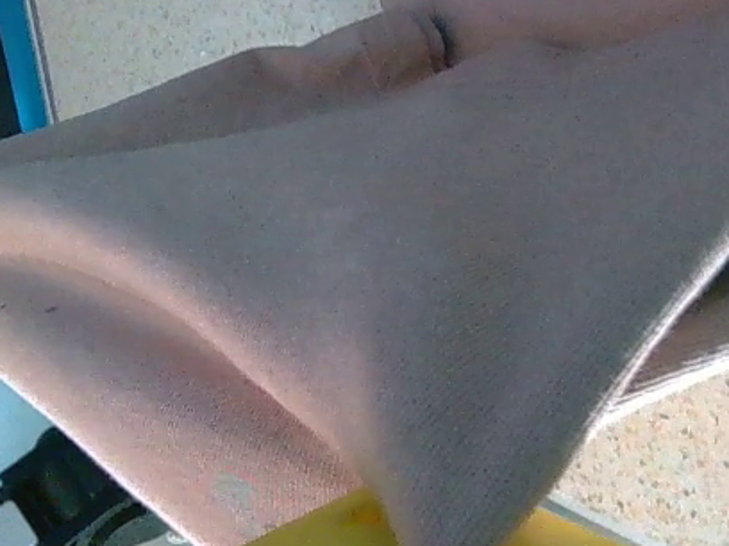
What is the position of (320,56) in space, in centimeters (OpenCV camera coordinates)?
(-1.6, -7.9, 25.3)

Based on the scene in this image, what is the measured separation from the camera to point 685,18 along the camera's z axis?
21.4cm

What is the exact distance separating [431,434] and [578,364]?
2.1 centimetres

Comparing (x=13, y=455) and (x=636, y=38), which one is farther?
(x=13, y=455)

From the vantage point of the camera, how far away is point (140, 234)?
0.155m

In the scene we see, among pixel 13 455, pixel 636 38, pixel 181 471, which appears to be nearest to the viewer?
pixel 181 471

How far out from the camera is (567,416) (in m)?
0.084

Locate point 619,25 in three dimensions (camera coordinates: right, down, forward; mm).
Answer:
(87, -85, 231)

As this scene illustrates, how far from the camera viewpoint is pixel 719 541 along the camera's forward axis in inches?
11.14

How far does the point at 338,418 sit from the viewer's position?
0.104 m

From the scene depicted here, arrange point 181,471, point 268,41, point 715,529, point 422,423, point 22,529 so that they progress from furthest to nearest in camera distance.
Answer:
1. point 22,529
2. point 268,41
3. point 715,529
4. point 181,471
5. point 422,423

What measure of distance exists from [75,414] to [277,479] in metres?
0.052

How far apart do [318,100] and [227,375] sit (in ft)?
0.425

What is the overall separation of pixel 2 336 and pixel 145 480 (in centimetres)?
5.8

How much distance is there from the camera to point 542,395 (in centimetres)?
8.7

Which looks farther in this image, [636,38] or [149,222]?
[636,38]

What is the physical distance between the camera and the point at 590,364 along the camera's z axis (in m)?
0.090

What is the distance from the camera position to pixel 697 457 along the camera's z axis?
0.912ft

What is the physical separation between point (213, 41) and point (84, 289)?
28.8cm

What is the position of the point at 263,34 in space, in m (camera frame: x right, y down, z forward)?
(-0.055, -0.131, 0.385)

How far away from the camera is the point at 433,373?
9.6 centimetres

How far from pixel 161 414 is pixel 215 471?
0.060ft

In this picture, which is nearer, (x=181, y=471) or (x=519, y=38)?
(x=181, y=471)
